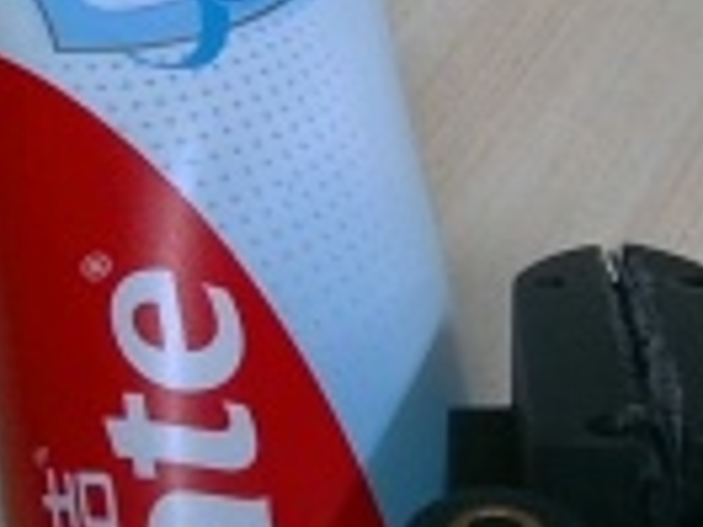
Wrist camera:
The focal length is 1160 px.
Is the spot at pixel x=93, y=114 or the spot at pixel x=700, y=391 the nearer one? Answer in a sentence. The spot at pixel x=700, y=391 is closer.
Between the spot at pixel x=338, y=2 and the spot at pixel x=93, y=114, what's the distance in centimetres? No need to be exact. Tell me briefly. Roughly 3 centimeters in a straight line.
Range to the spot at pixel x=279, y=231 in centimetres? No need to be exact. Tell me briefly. Estimated at 10 centimeters.
